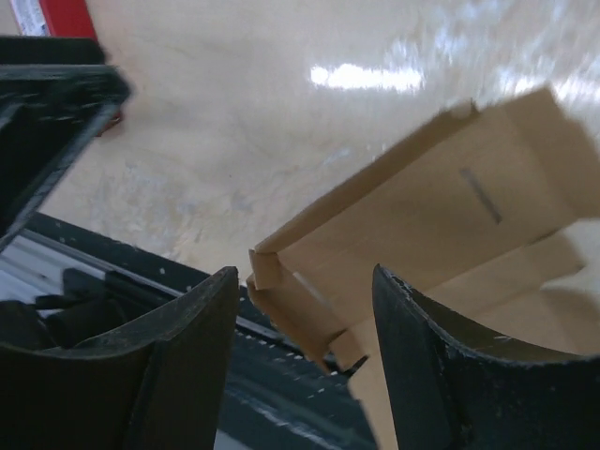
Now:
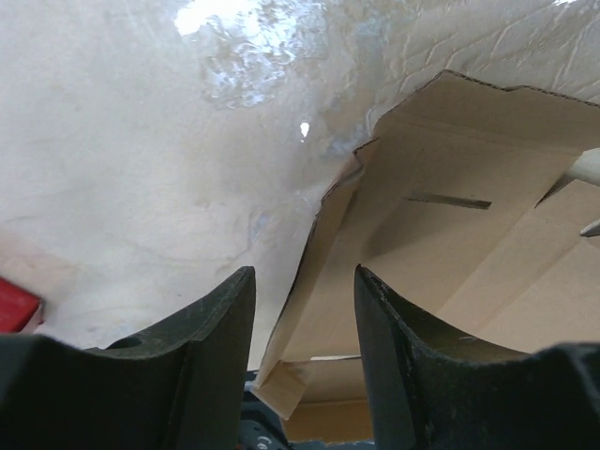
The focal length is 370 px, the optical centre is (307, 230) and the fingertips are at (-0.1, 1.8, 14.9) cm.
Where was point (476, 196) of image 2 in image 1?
[498, 207]
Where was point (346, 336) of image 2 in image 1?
[326, 277]
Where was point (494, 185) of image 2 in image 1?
[512, 208]
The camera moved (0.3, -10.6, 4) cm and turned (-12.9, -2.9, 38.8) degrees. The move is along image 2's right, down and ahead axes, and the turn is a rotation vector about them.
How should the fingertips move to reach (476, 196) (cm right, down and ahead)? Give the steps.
In image 1: (498, 207)
Lens distortion: small
Corrected for the turn = (498, 207) rotated by (12.9, 2.9, -38.8) degrees = (445, -11)
Parallax in y = -11 - 196 = -207 px
Pixels from centre = -11 - 230 = -241 px
Depth = (focal length × move down - pixels from centre × move ahead) / parallax = (370 × (-10.6) - (-241) × 4) / (-207) = (-3922 - (-964)) / (-207) = -2958 / (-207) = 14.3 cm
Right of the camera = (x - centre x) × depth / focal length = (476 - 307) × 14.3 / 370 = 6.5 cm
Down from the camera = (y - centre y) × depth / focal length = (196 - 230) × 14.3 / 370 = -1.3 cm
Offset = (right, down, depth) - fingertips = (6.5, -1.3, 14.3) - (-0.1, 1.8, 14.9) = (6.6, -3.1, -0.6) cm
Would the fingertips close on that exact spot? no
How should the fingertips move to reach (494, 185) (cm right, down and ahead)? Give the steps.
In image 1: (512, 208)
Lens distortion: small
Corrected for the turn = (512, 208) rotated by (12.9, 2.9, -38.8) degrees = (459, -21)
Parallax in y = -21 - 185 = -206 px
Pixels from centre = -21 - 230 = -251 px
Depth = (focal length × move down - pixels from centre × move ahead) / parallax = (370 × (-10.6) - (-251) × 4) / (-206) = (-3922 - (-1004)) / (-206) = -2918 / (-206) = 14.2 cm
Right of the camera = (x - centre x) × depth / focal length = (494 - 307) × 14.2 / 370 = 7.2 cm
Down from the camera = (y - centre y) × depth / focal length = (185 - 230) × 14.2 / 370 = -1.7 cm
Offset = (right, down, depth) - fingertips = (7.2, -1.7, 14.2) - (-0.1, 1.8, 14.9) = (7.3, -3.5, -0.7) cm
Would the fingertips close on that exact spot? no
